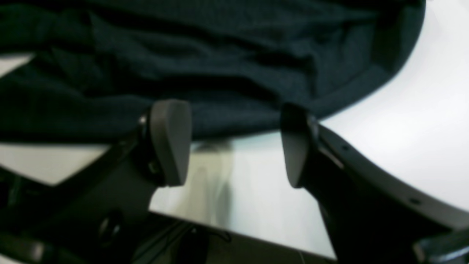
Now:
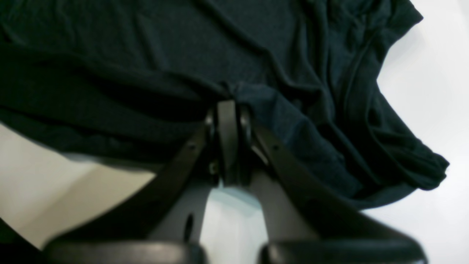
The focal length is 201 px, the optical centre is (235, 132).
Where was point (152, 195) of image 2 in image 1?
on the gripper
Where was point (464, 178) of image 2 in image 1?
[438, 56]
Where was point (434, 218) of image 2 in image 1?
[409, 94]
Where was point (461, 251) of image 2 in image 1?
[435, 120]
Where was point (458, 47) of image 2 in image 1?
out of view
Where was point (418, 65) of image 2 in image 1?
out of view
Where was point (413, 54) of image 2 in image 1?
out of view
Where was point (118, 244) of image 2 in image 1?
on the gripper
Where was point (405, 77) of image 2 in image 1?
out of view
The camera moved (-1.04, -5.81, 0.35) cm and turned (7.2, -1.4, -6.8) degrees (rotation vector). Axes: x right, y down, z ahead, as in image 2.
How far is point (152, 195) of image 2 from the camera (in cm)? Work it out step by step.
In image 1: it moves with the camera, so can't triangulate
Estimated depth ≈ 5.9 cm
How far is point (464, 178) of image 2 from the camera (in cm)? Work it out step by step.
In image 1: (438, 56)
Lens distortion: too large to triangulate
Estimated depth ≈ 15.8 cm
